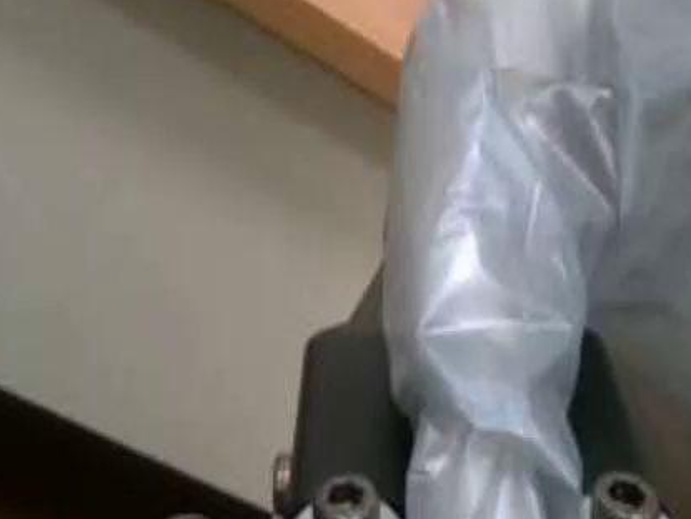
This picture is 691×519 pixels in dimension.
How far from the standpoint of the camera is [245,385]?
322 millimetres

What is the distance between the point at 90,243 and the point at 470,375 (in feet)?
0.720

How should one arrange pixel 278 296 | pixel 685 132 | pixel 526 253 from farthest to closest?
pixel 278 296 → pixel 685 132 → pixel 526 253

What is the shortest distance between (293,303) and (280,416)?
3.8 cm

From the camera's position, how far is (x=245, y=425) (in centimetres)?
32.8

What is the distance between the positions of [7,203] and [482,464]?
9.31 inches

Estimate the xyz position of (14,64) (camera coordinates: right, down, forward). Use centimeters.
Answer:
(-11.2, -4.9, 28.0)

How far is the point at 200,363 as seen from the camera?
31.8 cm

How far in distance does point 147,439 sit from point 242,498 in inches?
1.69

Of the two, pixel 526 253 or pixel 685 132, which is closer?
pixel 526 253

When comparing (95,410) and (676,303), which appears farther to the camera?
(95,410)

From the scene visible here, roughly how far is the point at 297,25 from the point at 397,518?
18.1cm

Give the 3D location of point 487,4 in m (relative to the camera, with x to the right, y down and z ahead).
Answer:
(0.023, -0.031, 0.135)

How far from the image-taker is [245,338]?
31.6cm

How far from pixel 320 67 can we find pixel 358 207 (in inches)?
1.66

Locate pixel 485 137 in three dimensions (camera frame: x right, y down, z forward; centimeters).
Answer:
(2.2, -1.4, 12.7)

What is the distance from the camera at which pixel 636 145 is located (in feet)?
0.461

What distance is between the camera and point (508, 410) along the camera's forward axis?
0.109 m

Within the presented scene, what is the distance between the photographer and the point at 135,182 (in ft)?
0.965

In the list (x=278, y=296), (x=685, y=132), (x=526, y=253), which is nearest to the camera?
(x=526, y=253)

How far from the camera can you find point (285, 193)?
29.9 cm

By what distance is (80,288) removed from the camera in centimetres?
30.5
